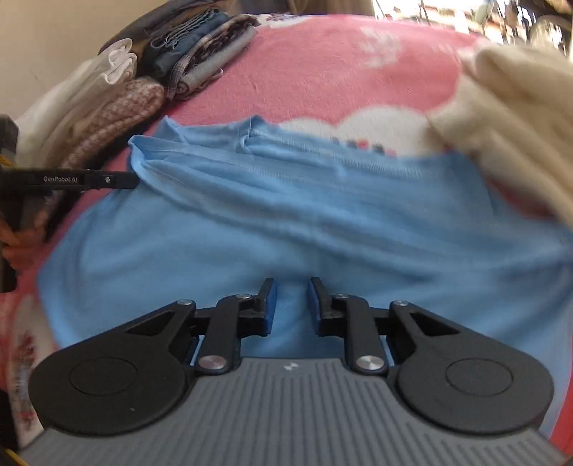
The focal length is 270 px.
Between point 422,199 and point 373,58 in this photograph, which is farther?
point 373,58

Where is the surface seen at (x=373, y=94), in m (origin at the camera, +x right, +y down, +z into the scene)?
(0.097, -0.153, 0.280)

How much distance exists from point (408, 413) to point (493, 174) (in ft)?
0.689

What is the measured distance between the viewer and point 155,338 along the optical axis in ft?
0.203

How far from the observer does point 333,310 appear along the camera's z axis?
96 mm

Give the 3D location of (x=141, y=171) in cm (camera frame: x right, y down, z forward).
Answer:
(-14.5, -5.1, 22.7)

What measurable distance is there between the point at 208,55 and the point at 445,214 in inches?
15.97

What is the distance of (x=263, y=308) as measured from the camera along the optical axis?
9.4cm

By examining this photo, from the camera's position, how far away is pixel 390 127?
240 mm

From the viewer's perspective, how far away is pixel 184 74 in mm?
339

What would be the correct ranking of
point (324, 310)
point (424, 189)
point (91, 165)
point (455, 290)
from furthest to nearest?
point (91, 165), point (424, 189), point (455, 290), point (324, 310)

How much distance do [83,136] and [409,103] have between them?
1.278ft

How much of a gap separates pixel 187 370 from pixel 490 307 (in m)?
0.156

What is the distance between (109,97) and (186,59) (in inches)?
5.54

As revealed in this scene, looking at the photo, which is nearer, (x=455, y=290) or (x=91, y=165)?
(x=455, y=290)

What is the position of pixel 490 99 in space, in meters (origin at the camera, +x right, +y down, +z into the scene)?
(0.187, -0.117, 0.179)

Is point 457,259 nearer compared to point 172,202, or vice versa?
point 457,259

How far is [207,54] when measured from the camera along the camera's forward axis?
35.5 cm

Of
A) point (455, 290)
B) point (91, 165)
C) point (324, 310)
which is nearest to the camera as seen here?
point (324, 310)

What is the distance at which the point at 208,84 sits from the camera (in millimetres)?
392

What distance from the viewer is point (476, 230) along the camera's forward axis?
0.496 feet

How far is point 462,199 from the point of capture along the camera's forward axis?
0.169 meters

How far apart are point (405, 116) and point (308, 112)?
108 millimetres
